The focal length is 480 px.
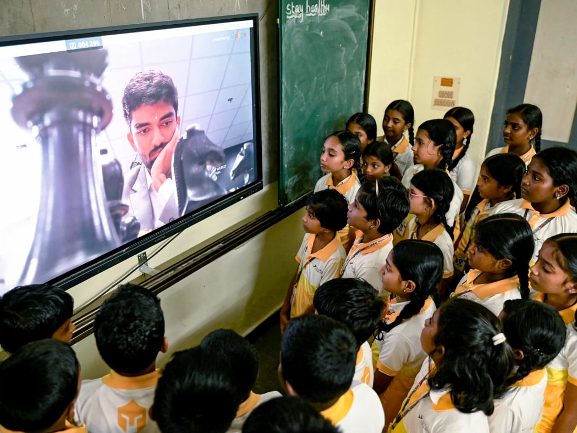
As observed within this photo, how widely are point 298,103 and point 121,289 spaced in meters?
1.79

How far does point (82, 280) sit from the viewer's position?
186 centimetres

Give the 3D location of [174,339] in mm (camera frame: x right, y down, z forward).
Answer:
(-602, 648, 2535)

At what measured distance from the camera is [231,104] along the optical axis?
7.91 ft

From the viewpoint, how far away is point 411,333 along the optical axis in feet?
5.93

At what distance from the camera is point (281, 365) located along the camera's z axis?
128cm

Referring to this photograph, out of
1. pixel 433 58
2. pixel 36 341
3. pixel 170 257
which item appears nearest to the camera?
pixel 36 341

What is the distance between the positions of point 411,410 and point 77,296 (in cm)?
135

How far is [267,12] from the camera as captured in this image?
8.42 feet

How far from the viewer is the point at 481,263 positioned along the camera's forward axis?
77.0 inches

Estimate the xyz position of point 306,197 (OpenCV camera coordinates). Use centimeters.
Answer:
(12, -13, 329)

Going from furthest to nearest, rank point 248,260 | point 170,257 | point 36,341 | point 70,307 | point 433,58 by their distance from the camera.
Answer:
point 433,58
point 248,260
point 170,257
point 70,307
point 36,341

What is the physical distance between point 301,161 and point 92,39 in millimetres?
1648

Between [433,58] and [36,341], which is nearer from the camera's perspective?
[36,341]

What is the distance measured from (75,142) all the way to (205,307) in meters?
1.30

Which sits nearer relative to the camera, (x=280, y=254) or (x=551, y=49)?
(x=280, y=254)

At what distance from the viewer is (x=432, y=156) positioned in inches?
121

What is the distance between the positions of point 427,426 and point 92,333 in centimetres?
134

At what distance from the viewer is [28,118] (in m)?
1.55

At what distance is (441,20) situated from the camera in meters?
4.21

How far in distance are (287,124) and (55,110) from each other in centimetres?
150

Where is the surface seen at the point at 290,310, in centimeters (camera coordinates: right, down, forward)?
(1, 51, 261)
